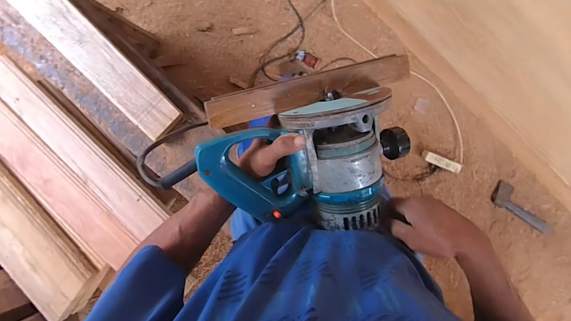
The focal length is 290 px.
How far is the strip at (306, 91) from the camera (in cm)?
39.9
